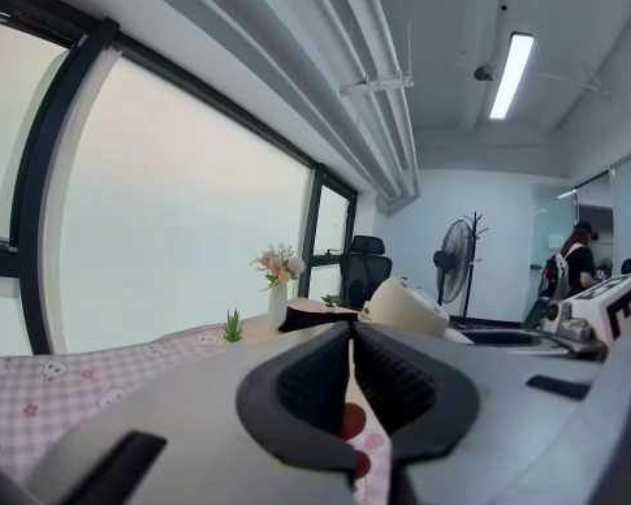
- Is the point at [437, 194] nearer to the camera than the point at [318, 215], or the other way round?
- the point at [318, 215]
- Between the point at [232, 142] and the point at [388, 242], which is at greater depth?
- the point at [388, 242]
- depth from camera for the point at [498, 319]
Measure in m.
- 2.21 meters
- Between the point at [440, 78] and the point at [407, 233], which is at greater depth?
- the point at [407, 233]
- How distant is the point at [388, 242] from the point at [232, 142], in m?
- 2.80 meters
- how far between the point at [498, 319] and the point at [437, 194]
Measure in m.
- 2.28 meters
